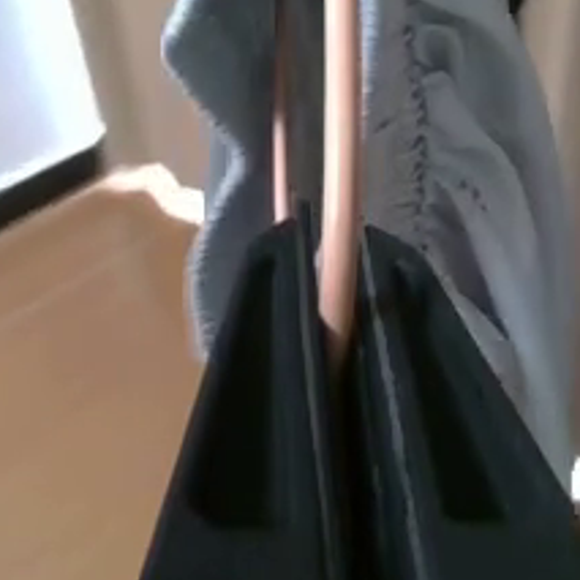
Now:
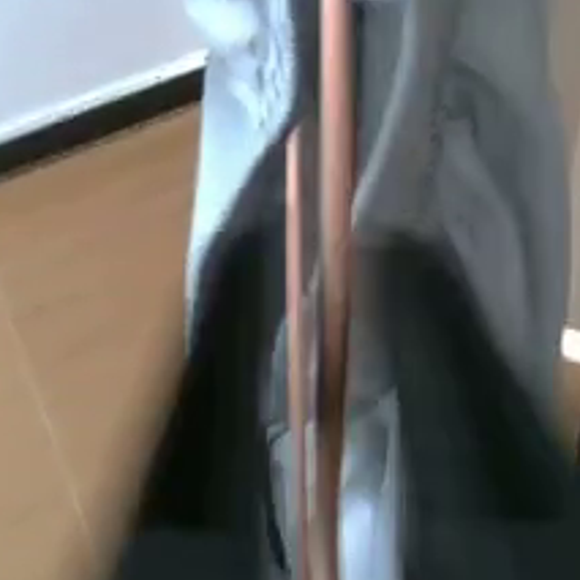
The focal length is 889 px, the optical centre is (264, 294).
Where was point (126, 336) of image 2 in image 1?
out of view
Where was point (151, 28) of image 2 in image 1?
out of view
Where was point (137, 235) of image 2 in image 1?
out of view
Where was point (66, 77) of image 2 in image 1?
out of view
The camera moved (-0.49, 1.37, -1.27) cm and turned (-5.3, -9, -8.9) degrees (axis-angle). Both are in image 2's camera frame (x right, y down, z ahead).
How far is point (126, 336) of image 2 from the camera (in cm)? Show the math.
Same point in image 1: out of view, so can't triangulate
Depth ≈ 159.0 cm
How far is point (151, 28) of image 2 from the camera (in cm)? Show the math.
Same point in image 1: out of view, so can't triangulate
Depth ≈ 193.7 cm
